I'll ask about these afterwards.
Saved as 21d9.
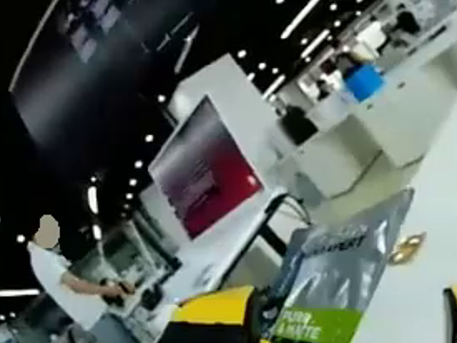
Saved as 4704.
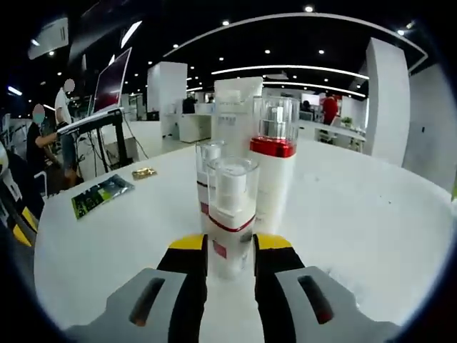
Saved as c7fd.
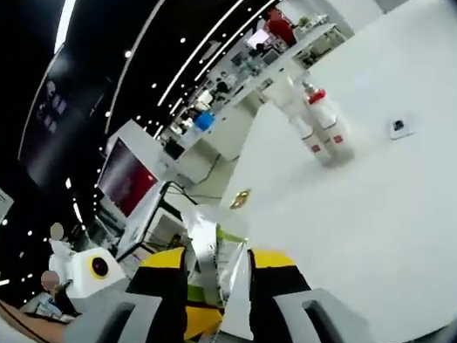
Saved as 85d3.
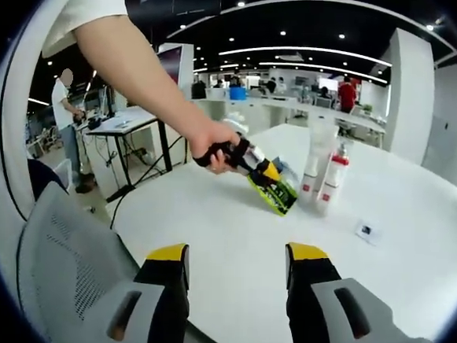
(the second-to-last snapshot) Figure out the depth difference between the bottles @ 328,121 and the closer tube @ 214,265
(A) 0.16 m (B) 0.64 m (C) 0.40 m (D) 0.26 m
(A) 0.16 m

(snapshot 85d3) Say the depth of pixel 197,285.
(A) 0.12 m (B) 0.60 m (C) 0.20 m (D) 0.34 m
(C) 0.20 m

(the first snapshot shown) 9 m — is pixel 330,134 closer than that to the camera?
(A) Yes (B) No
(A) Yes

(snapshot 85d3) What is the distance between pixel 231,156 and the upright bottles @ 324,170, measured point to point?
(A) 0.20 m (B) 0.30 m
(A) 0.20 m

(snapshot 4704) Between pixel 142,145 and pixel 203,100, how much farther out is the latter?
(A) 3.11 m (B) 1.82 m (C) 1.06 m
(A) 3.11 m

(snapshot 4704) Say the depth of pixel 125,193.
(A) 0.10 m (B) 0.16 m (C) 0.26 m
(C) 0.26 m

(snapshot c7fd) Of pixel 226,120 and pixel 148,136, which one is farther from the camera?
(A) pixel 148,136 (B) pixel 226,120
(A) pixel 148,136

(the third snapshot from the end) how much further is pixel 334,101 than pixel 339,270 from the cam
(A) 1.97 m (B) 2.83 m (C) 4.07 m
(B) 2.83 m

